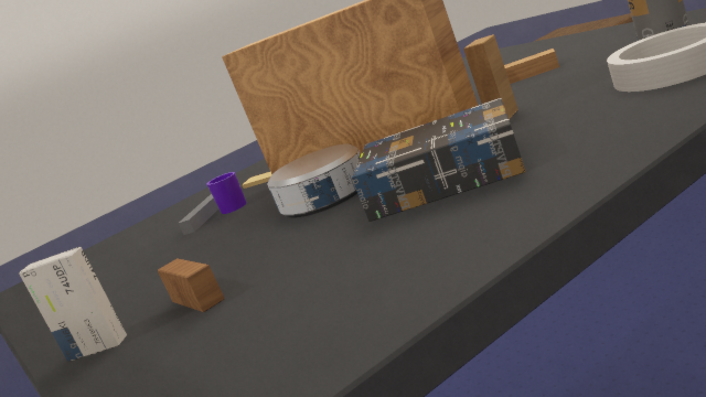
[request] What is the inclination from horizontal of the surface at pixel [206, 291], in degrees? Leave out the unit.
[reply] 90
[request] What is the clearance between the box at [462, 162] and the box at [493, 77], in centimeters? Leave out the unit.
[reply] 6.8
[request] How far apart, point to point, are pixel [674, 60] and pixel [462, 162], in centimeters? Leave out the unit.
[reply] 19.9
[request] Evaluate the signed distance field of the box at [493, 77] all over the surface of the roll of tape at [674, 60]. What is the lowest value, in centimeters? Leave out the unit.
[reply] 8.8
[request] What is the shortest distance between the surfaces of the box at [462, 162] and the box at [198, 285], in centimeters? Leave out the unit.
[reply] 11.8
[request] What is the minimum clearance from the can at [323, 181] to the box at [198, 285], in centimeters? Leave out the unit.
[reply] 11.5
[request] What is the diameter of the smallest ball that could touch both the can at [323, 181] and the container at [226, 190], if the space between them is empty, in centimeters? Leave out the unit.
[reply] 7.9
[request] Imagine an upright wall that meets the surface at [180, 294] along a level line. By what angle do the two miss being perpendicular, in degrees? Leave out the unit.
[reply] 90
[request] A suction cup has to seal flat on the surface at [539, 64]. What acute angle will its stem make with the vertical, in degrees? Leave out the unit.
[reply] 89
